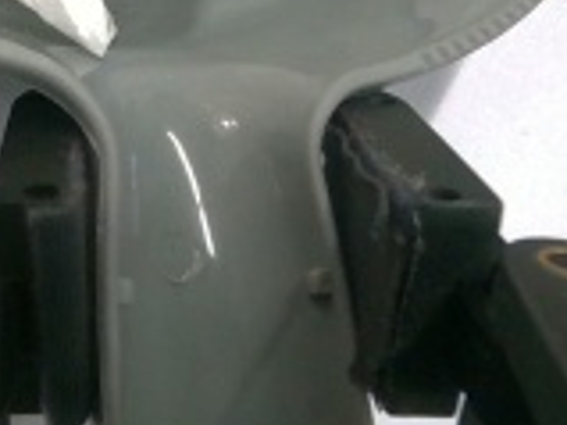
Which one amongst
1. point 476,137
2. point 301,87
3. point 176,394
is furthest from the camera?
point 476,137

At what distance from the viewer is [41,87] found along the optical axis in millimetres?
89

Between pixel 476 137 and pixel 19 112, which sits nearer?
pixel 19 112

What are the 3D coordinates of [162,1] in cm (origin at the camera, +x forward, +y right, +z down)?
(12.0, -1.9, -3.3)

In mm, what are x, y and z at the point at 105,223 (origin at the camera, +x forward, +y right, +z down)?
(88, -21, 1)

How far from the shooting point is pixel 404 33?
124 mm

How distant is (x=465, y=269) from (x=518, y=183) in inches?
3.10

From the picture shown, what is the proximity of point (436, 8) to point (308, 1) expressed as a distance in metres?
0.021

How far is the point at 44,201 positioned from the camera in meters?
0.078

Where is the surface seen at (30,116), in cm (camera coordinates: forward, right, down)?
(9.5, -3.2, -1.2)

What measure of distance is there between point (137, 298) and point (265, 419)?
0.020 meters

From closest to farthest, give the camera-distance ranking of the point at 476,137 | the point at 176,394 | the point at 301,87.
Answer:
1. the point at 176,394
2. the point at 301,87
3. the point at 476,137

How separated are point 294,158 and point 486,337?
0.105ft

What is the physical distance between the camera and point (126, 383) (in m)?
0.085

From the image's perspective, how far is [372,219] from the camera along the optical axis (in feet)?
0.296

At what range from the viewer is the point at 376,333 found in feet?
0.295

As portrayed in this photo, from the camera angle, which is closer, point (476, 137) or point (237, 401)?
point (237, 401)

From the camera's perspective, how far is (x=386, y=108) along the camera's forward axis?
0.349ft

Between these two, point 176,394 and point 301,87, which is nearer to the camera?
point 176,394

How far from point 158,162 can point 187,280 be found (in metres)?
0.016

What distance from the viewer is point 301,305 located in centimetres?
9.3

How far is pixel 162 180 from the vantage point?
0.311ft
